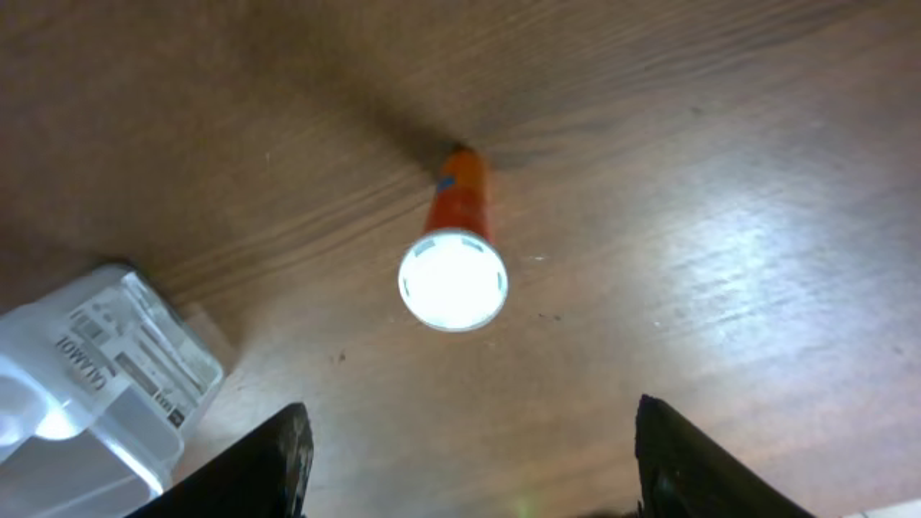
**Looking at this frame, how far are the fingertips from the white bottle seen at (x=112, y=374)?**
It's 0.251 meters.

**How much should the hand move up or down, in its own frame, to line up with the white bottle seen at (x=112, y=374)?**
Move the gripper 0.094 meters down.

